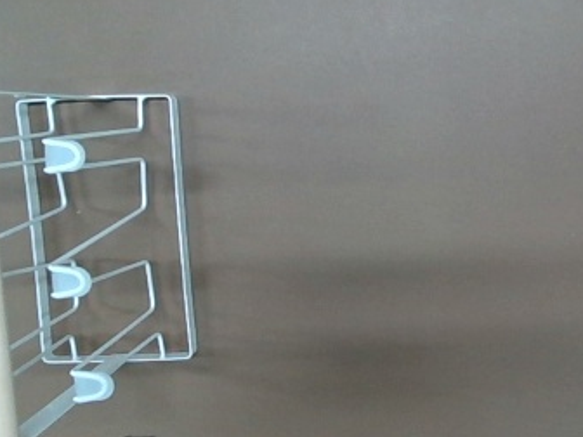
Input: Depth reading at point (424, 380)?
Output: About 57.8 cm from the camera.
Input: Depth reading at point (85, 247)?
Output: About 61.3 cm from the camera.
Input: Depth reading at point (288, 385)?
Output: About 60.1 cm from the camera.
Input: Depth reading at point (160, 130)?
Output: About 58.2 cm from the camera.
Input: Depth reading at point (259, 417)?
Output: About 61.1 cm from the camera.
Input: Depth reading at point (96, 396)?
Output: About 45.8 cm from the camera.
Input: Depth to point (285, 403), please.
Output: Maybe 60.5 cm.
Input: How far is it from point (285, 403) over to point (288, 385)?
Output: About 1.6 cm.
